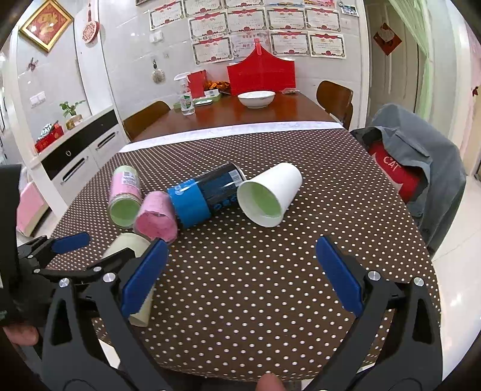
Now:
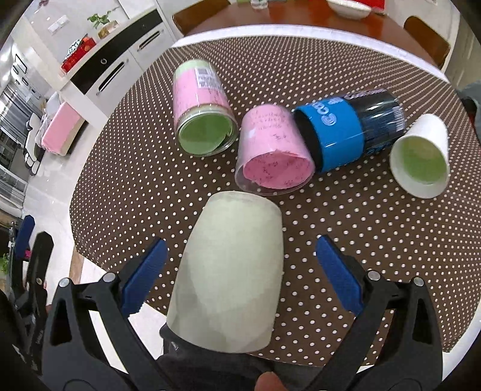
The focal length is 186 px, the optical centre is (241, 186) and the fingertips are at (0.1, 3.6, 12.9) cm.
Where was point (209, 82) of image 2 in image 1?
[128, 180]
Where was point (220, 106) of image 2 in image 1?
[132, 195]
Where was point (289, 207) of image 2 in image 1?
[171, 252]
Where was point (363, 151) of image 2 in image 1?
[208, 207]
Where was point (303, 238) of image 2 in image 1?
[178, 268]
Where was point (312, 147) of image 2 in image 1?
[174, 212]
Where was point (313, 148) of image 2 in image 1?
[174, 213]
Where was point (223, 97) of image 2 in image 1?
[136, 189]
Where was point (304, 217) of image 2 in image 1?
[180, 257]
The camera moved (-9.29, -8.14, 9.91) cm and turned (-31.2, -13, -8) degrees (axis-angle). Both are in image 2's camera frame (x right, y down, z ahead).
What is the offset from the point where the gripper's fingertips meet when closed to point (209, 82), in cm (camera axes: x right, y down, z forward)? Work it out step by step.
In image 1: (128, 180)
Lens distortion: too large to triangulate
Depth by eye ~ 19.0 cm
Right of the camera ~ -3.8 cm
Down from the camera ~ -12.1 cm
From the fingertips = (right, down, depth) - fingertips = (-3.8, -12.1, 19.0) - (0.1, 3.6, 12.9) = (-3.9, -15.7, 6.1) cm
Between the fingers? no
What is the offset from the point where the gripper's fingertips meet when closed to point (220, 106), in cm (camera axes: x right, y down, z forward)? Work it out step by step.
In image 1: (132, 195)
Lens distortion: too large to triangulate
Depth by eye ~ 17.5 cm
Right of the camera ~ -2.2 cm
Down from the camera ~ -8.0 cm
From the fingertips = (right, down, depth) - fingertips = (-2.2, -8.0, 17.5) - (0.1, 3.6, 12.9) = (-2.3, -11.6, 4.6) cm
Between the fingers? no
